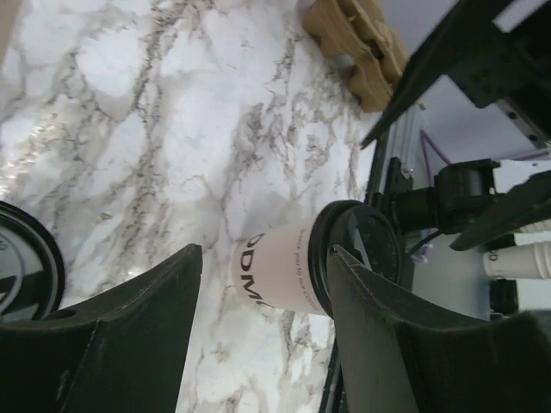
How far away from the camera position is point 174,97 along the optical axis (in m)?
0.290

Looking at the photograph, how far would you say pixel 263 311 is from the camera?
317 mm

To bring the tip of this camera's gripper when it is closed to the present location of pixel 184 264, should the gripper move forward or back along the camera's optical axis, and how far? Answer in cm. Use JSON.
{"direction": "back", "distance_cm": 2.8}

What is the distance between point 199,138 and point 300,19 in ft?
0.875

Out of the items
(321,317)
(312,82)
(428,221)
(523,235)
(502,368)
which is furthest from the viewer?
(523,235)

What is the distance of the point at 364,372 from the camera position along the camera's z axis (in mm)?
87

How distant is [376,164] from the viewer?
531 millimetres

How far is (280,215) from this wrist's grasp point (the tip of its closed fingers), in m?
0.208

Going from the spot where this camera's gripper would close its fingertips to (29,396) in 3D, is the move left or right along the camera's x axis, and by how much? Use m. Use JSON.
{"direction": "left", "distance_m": 0.032}

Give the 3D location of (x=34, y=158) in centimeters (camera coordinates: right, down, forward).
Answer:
(-15.2, -3.3, 20.9)

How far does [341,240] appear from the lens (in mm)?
218

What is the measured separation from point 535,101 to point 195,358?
29.3 cm

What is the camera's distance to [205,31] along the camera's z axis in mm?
329

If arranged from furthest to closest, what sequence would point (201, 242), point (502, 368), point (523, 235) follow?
point (523, 235) > point (201, 242) > point (502, 368)

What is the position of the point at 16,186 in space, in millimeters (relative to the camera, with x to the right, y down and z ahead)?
(-157, -15, 200)

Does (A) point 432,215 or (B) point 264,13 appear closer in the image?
(B) point 264,13

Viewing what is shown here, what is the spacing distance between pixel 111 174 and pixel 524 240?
966 mm

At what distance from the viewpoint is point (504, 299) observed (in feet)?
2.608

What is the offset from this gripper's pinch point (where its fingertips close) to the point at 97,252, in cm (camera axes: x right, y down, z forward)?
(-11.5, 0.9, 7.6)

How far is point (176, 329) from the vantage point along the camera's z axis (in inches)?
4.43

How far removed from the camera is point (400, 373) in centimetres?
6.2

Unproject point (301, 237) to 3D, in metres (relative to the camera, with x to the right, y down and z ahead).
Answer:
(0.016, 0.018, 0.233)

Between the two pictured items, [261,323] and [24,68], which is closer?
[24,68]

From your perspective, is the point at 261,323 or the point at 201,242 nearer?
the point at 201,242

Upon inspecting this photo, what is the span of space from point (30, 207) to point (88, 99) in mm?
87

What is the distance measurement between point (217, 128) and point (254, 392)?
9.47 inches
